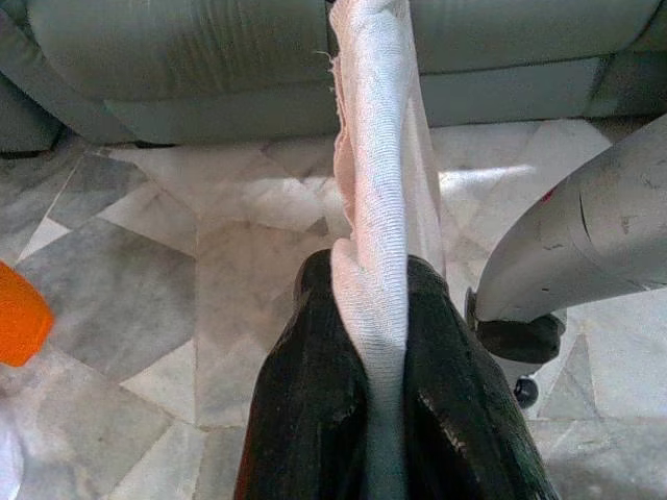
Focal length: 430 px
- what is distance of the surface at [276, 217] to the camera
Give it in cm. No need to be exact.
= 101
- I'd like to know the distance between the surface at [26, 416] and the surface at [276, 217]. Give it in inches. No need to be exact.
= 26
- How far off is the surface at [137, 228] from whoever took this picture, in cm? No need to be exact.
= 104
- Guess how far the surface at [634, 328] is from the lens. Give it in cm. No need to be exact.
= 77
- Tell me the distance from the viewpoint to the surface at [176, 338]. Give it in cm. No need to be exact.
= 89
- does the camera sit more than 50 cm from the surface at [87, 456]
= Yep.
